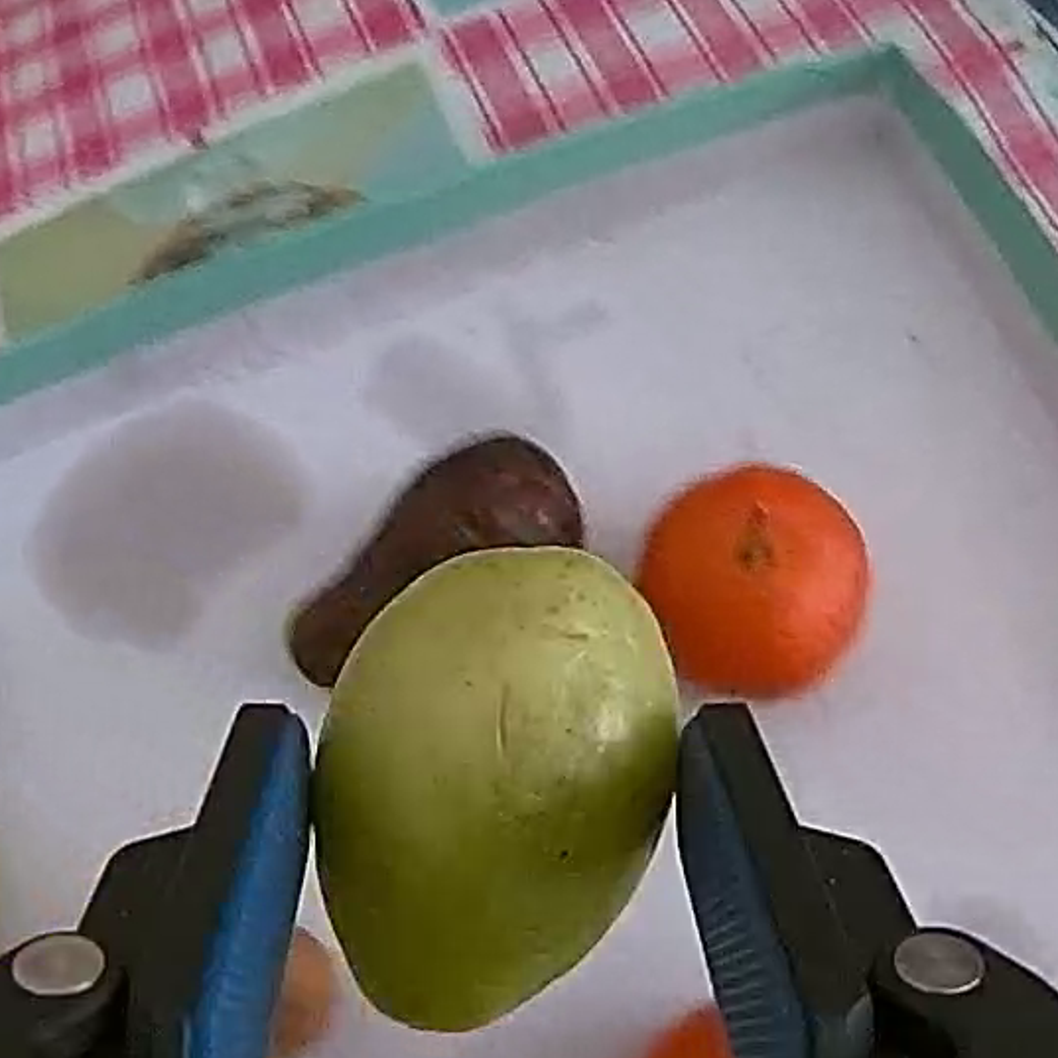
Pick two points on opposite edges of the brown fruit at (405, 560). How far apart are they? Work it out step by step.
Actual span ~ 5.5 cm
Edges: (289, 626), (562, 472)
Apparent span = sqrt((562 - 289)**2 + (626 - 472)**2) = 313 px
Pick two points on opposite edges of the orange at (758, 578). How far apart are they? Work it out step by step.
Actual span ~ 3.7 cm
Edges: (712, 478), (808, 685)
Apparent span = sqrt((808 - 712)**2 + (685 - 478)**2) = 228 px
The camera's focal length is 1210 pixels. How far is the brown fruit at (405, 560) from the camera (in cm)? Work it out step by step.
Distance from the camera = focal length * actual span / apparent span = 1210 * 5.5 / 313 = 21.3 cm
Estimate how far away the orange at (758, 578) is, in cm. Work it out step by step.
Distance from the camera = focal length * actual span / apparent span = 1210 * 3.7 / 228 = 19.6 cm
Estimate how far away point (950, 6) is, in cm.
26.6
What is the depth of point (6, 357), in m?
0.233
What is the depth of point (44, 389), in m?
0.242
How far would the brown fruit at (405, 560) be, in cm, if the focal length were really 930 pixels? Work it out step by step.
Distance from the camera = focal length * actual span / apparent span = 930 * 5.5 / 313 = 16.3 cm
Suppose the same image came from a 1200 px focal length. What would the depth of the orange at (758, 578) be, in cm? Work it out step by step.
Distance from the camera = focal length * actual span / apparent span = 1200 * 3.7 / 228 = 19.5 cm
